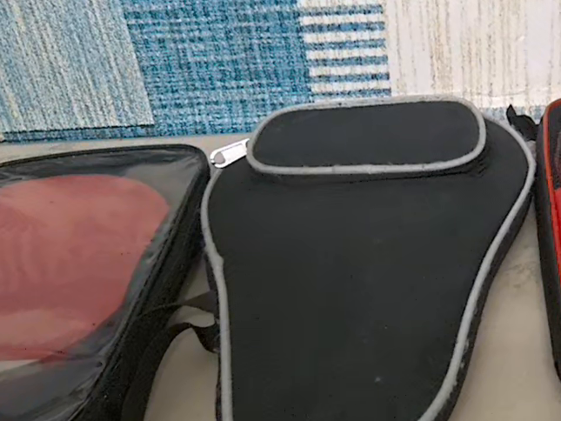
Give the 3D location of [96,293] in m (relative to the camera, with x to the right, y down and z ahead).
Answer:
(-0.086, 0.038, 0.350)

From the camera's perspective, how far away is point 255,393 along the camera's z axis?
0.255m

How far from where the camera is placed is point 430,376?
0.230 meters

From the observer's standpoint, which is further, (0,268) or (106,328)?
(0,268)

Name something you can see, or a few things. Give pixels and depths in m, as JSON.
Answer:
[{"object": "black case", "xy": [357, 302], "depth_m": 0.279}]

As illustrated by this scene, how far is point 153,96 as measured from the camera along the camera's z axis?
56.9 centimetres

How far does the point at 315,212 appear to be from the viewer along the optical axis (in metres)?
0.342

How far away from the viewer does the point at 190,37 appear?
21.03 inches

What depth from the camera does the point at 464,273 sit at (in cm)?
27.3

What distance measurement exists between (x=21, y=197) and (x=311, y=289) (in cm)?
22.0

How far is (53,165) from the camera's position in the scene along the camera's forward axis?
0.453 meters

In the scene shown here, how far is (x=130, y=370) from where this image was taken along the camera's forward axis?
30.7 cm

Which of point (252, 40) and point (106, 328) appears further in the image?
point (252, 40)

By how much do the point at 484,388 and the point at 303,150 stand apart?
18.0 cm

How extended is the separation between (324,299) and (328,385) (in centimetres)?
5.0

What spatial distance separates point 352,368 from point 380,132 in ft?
0.565

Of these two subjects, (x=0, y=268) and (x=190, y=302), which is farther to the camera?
(x=0, y=268)

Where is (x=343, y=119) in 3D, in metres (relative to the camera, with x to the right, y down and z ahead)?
(0.043, -0.057, 0.399)
